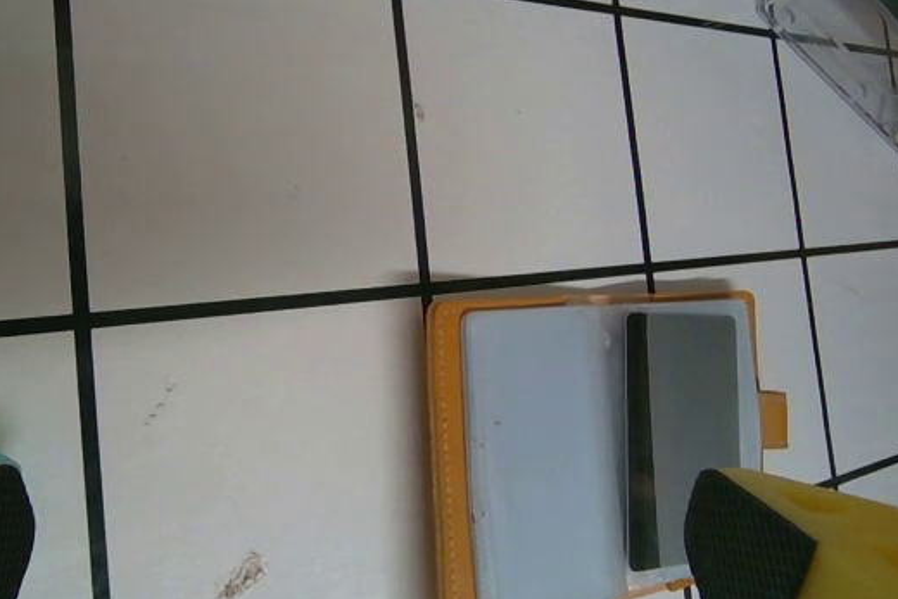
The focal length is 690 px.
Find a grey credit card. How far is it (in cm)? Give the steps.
Location: (681, 358)
Endpoints: (682, 314), (684, 563)
Apparent span = √((684 - 682)² + (563 - 314)²) = 249 px
Real span ≈ 8.4 cm
Depth = focal length · real span / apparent span = 690 · 8.4 / 249 = 23.3 cm
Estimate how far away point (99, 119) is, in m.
0.172
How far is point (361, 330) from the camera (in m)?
0.199
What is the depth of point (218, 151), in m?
0.185
